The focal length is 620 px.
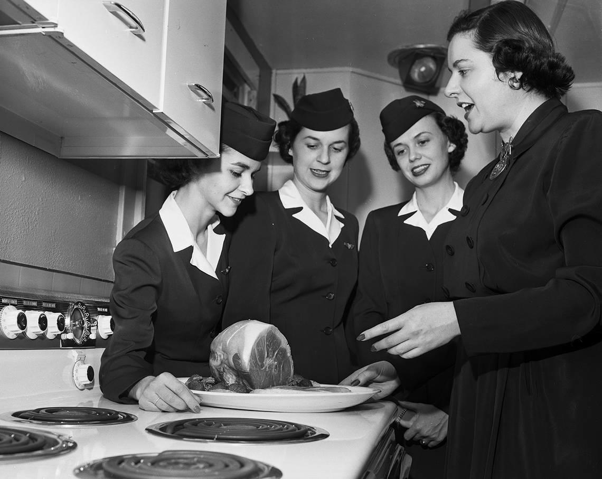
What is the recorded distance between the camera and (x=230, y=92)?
268 cm

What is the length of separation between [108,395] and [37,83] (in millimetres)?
614

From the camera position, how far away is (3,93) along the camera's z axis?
48.0 inches

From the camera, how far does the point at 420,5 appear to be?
8.33 feet

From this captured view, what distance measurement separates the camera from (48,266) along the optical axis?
4.97 ft

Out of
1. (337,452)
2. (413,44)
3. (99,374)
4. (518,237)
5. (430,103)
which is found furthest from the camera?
(413,44)

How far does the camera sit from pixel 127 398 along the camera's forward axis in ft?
4.02

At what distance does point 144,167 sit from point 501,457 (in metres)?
1.40

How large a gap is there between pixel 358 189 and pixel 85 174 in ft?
5.52

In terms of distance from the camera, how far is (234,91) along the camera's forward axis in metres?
2.74

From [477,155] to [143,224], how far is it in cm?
205

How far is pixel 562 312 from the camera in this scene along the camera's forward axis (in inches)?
35.8

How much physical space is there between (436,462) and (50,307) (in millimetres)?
1157

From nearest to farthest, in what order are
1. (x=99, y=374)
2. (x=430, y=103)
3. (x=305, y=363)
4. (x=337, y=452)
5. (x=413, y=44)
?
(x=337, y=452), (x=99, y=374), (x=305, y=363), (x=430, y=103), (x=413, y=44)

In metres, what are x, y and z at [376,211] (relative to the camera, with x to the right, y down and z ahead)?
(0.26, -0.10, 2.15)

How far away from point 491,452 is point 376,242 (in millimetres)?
1095

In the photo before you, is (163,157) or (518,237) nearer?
(518,237)

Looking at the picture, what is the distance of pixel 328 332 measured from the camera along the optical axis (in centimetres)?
187

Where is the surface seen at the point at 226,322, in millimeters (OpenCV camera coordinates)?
(-199, 223, 1669)

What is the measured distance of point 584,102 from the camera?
2.05 metres

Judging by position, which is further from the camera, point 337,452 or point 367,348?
point 367,348

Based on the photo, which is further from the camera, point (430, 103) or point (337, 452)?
point (430, 103)

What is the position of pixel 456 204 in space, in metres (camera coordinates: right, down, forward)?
(0.52, -0.12, 2.07)
